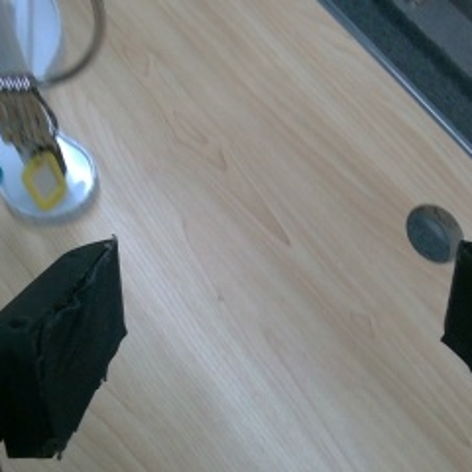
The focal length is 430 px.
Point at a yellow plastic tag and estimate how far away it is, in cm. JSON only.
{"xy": [44, 179], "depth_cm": 25.2}
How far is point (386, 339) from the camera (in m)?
0.29
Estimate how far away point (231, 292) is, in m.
0.28
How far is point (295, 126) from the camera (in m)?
0.34
